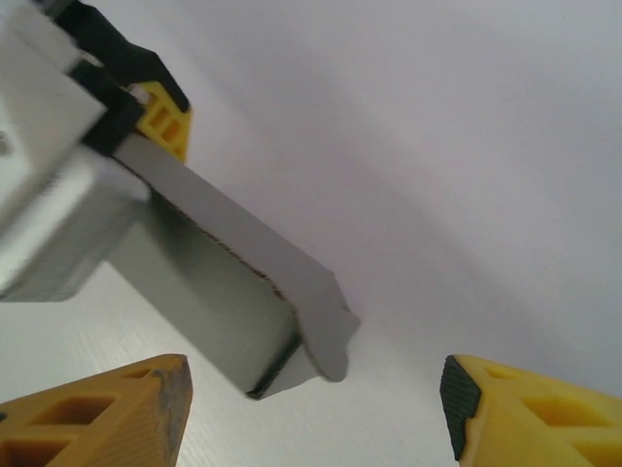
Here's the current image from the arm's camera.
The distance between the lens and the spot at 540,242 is 23.2 cm.
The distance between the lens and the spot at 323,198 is 26.6 cm.
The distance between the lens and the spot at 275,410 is 22.0 cm.
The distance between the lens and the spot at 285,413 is 21.9 cm.
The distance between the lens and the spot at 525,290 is 22.3 cm.
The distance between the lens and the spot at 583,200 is 23.7 cm.
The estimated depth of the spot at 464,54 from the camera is 29.3 cm.
